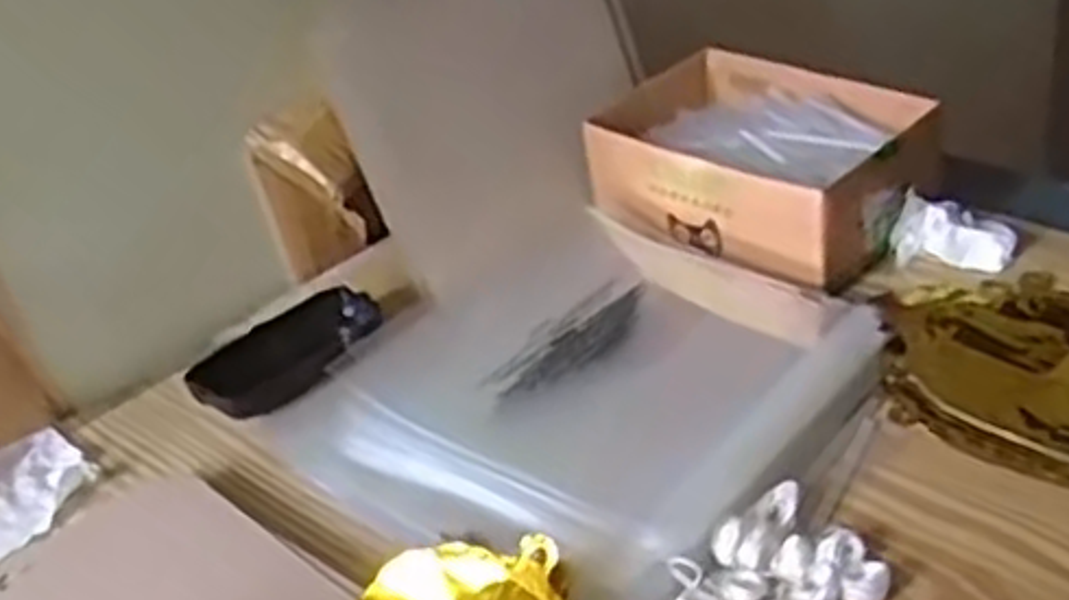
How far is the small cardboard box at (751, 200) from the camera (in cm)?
76.6
